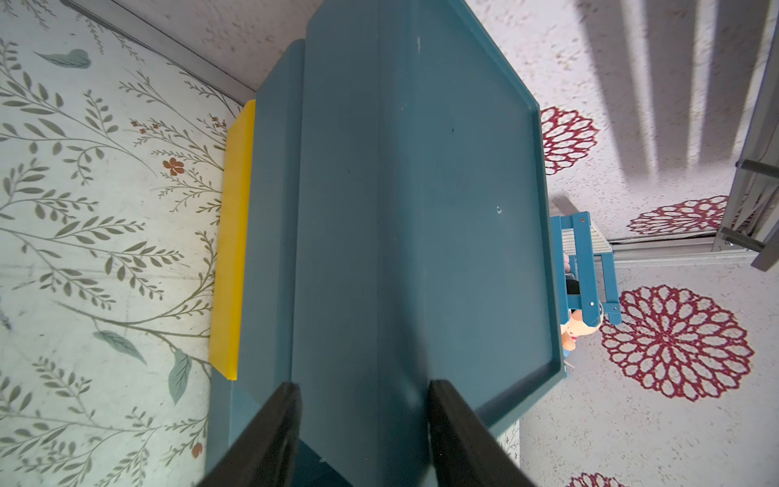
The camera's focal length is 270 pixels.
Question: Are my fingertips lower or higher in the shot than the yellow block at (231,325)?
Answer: Lower

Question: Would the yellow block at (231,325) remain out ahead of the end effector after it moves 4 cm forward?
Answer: Yes

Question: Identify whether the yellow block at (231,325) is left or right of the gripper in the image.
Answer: Left

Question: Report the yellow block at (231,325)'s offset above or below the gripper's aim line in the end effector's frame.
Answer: Down 4.7 cm

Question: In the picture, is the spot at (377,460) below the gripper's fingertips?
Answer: Yes

